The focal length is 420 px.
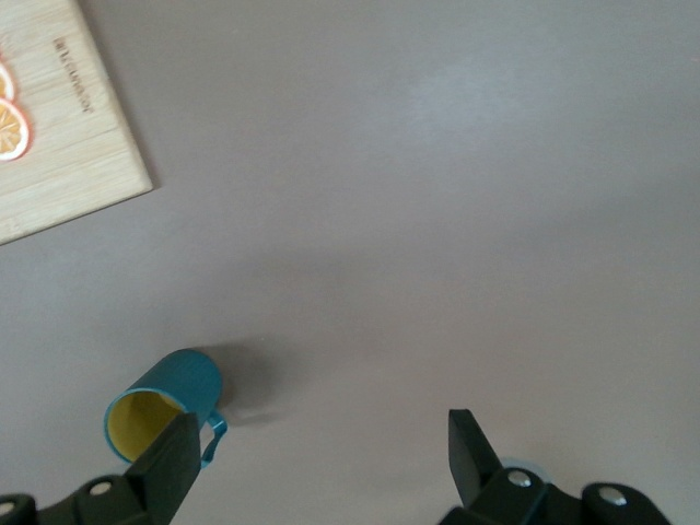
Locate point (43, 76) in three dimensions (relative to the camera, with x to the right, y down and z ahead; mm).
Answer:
(-292, -178, 396)

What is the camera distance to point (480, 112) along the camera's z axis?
1.364 ft

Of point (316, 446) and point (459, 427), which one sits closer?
point (459, 427)

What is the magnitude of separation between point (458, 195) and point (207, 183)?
25.6 centimetres

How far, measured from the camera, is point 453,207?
1.420ft

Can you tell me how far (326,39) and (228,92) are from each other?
0.108 meters

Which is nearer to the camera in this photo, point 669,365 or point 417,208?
point 417,208

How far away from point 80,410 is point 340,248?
348mm

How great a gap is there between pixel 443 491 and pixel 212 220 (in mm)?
404

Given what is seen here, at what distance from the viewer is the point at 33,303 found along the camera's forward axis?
0.450 meters

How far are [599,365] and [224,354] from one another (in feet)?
1.356

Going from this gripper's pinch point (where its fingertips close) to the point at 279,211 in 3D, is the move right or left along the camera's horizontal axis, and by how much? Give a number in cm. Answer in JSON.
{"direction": "left", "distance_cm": 6.4}

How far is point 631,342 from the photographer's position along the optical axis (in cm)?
45.9

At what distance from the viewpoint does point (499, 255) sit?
442 mm

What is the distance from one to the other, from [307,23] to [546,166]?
0.273 m

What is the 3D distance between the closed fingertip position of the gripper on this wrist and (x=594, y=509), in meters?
0.096

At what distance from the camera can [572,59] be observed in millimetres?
406

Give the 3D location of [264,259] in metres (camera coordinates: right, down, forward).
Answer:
(-0.092, -0.005, 0.443)

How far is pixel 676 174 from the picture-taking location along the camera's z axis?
426 millimetres

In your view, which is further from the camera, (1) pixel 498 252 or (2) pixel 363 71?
(1) pixel 498 252

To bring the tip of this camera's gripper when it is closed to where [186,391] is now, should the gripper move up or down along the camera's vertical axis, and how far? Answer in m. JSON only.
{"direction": "down", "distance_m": 0.057}

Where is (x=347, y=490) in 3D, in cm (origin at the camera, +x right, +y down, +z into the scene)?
(-0.6, 26.5, 49.3)

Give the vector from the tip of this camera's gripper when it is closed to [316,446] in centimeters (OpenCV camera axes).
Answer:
(-3.0, 14.9, 31.9)

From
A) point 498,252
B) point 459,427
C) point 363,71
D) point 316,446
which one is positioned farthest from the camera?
point 316,446

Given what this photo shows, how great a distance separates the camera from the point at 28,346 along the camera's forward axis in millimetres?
459

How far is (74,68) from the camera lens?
1.298ft

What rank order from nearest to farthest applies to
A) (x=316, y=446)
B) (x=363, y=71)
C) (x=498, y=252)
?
1. (x=363, y=71)
2. (x=498, y=252)
3. (x=316, y=446)
